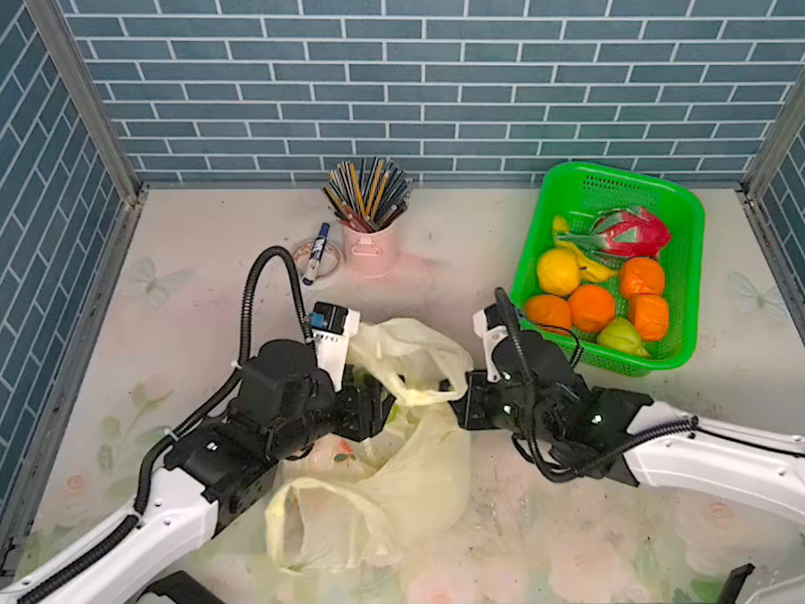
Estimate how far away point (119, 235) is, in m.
1.214
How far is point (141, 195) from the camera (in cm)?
123.8
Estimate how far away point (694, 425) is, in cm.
55.9
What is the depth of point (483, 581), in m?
0.806
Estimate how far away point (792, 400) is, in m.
0.965
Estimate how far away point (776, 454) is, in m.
0.506
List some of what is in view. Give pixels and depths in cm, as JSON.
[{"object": "red dragon fruit", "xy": [625, 232], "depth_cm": 106.5}, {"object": "bundle of coloured pencils", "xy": [369, 195], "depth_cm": 105.6}]
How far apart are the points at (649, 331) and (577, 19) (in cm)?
48.4
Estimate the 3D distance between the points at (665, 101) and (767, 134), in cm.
22.1
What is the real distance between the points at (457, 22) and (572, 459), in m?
0.670
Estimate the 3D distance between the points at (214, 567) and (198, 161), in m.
0.717
